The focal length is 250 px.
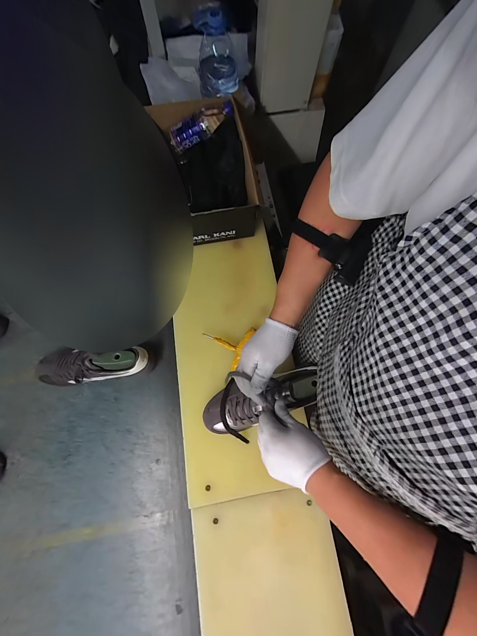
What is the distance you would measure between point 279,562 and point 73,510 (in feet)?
1.466

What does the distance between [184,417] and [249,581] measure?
1.078 ft

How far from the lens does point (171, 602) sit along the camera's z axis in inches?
19.87

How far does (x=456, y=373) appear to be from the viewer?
0.196 metres

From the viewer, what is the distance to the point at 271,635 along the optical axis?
1.508ft

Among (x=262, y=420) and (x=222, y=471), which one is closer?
(x=262, y=420)

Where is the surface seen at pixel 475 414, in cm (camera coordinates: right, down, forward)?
(17.6, 7.2, 18.6)

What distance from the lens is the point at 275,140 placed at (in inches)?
36.28

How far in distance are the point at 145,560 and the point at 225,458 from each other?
274mm

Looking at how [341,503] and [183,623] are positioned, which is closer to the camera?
[341,503]

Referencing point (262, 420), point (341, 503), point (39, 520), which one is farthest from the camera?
point (39, 520)

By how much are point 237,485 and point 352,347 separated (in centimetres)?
39.0

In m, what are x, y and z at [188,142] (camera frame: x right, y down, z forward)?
(-0.138, -0.483, 0.689)

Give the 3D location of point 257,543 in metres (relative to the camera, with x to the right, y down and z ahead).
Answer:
(0.037, 0.445, 0.494)

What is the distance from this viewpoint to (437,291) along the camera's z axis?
0.640ft

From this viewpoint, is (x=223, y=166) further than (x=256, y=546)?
Yes

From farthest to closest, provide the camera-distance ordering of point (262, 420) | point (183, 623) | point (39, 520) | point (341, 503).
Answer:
1. point (39, 520)
2. point (183, 623)
3. point (262, 420)
4. point (341, 503)

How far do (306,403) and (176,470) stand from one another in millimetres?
332

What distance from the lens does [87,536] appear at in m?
0.531

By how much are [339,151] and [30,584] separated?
0.952 metres

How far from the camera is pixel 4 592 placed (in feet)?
1.678

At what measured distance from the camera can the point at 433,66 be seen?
193mm

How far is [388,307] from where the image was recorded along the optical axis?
0.783 ft
